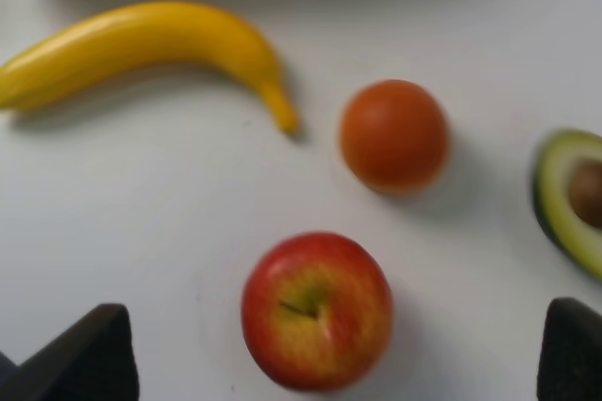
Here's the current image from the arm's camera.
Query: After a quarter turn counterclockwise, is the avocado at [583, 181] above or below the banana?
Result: above
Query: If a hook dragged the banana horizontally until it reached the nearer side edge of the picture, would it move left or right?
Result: left
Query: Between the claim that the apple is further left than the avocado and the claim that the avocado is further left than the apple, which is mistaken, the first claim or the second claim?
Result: the second claim
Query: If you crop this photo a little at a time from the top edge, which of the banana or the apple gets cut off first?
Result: the banana
